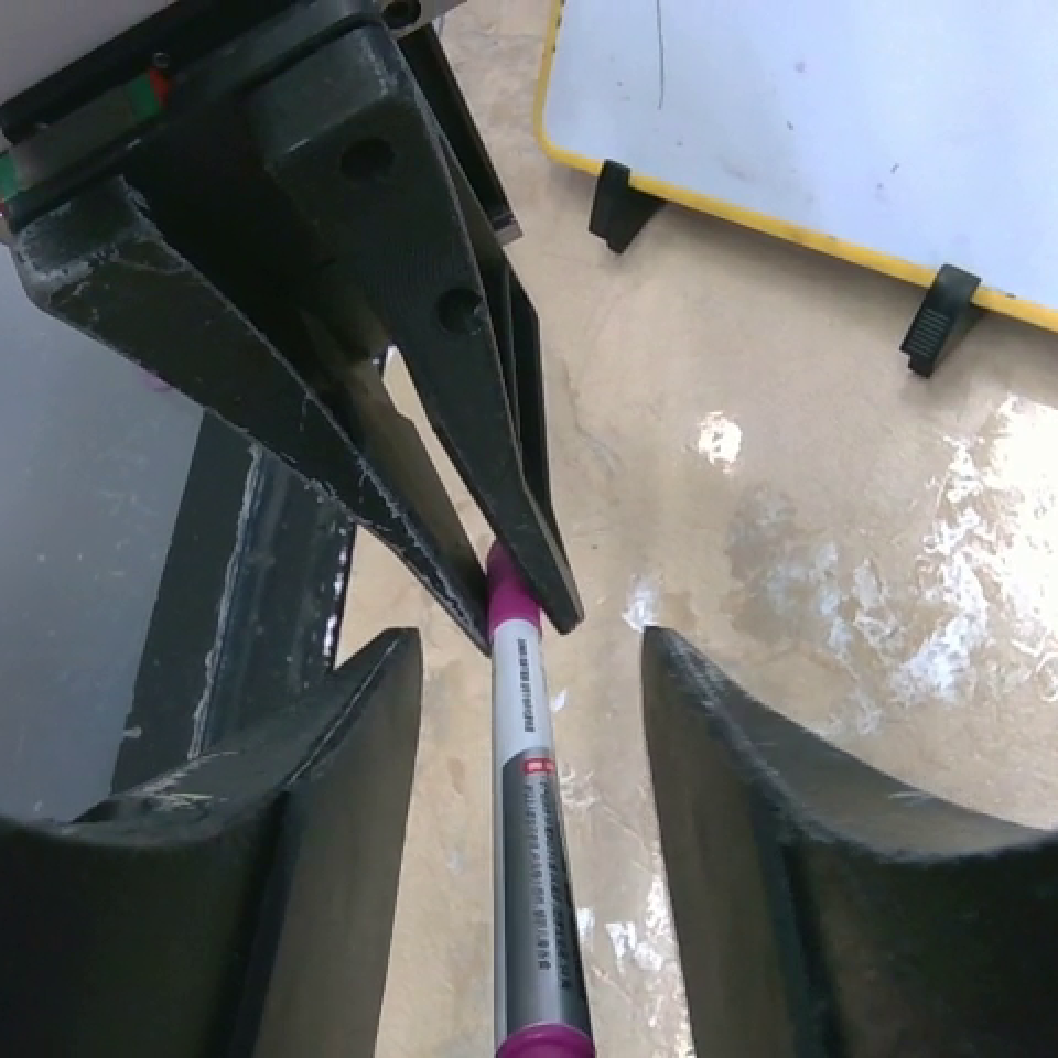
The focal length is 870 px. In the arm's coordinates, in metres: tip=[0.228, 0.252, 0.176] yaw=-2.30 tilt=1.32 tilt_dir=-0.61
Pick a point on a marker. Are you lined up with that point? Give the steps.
Marker: at (543, 997)
Where the gripper would land if lowered straight down: (546, 657)
Error right in the image ≈ 0.017 m
Error up in the image ≈ -0.052 m
Image right, in the arm's axes = (cos(yaw), sin(yaw)) = (cos(-2.30), sin(-2.30)) = (-0.666, -0.746)
Image up, in the arm's axes = (-sin(yaw), cos(yaw)) = (0.746, -0.666)
Move = error right × image right + error up × image up = 0.017 × (-0.666, -0.746) + (-0.052) × (0.746, -0.666) = (-0.050, 0.022) m
New position = tip + move = (0.228, 0.252) + (-0.050, 0.022) = (0.178, 0.274) m
Distance to move = √((-0.050)² + 0.022²) = 0.055 m
Lined up (within 0.02 m)? 0.055 ≥ 0.02, so no
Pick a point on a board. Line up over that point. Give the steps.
Board: at (1028, 144)
Where the gripper would land if lowered straight down: (546, 657)
Error right in the image ≈ 0.118 m
Error up in the image ≈ 0.174 m
Image right, in the arm's axes = (cos(yaw), sin(yaw)) = (cos(-2.30), sin(-2.30)) = (-0.666, -0.746)
Image up, in the arm's axes = (-sin(yaw), cos(yaw)) = (0.746, -0.666)
Move = error right × image right + error up × image up = 0.118 × (-0.666, -0.746) + 0.174 × (0.746, -0.666) = (0.051, -0.204) m
New position = tip + move = (0.228, 0.252) + (0.051, -0.204) = (0.279, 0.048) m
Distance to move = √(0.051² + (-0.204)²) = 0.210 m
Lined up before moving (within 0.02 m)? 0.210 ≥ 0.02, so no
